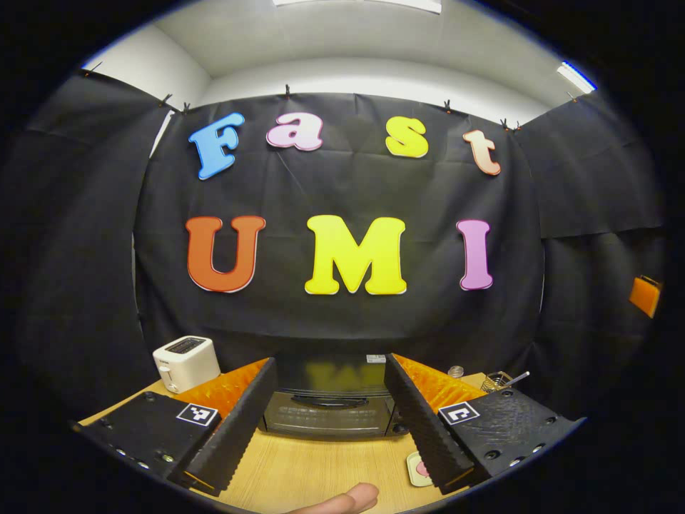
**Question:** Which is farther from the spot the photo was taken from, the point at [342, 359] or the point at [298, 149]?
**Answer:** The point at [298, 149]

**Question:** Which is farther from the spot the photo was taken from, the point at [477, 173] or the point at [297, 375]?
**Answer:** The point at [477, 173]

**Question:** From the camera, how far is the point at [421, 178]?
**Answer:** 771 millimetres

**Question:** If you measured straight from the point at [477, 173] to the point at [342, 359] with a ruler, what would you get?
**Answer:** 923 millimetres

**Question:** what depth is the point at [499, 258] at
**Answer:** 731 millimetres

**Question:** Does the point at [415, 198] lie beyond 1000 millimetres of the camera?
**Answer:** No

